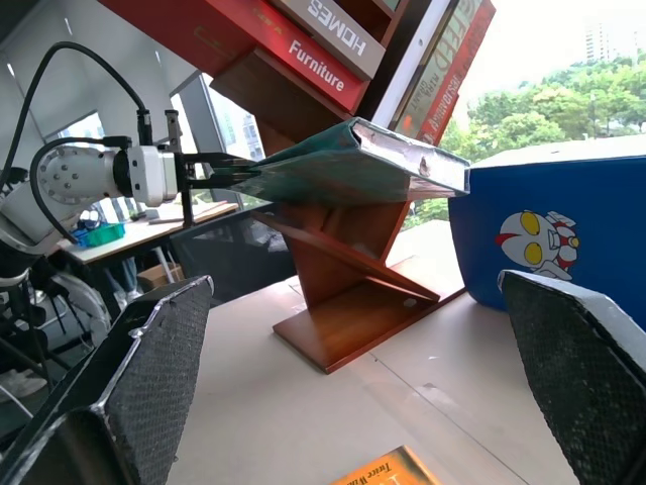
book (x, y) ... (354, 167)
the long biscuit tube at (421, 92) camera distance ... not in the image
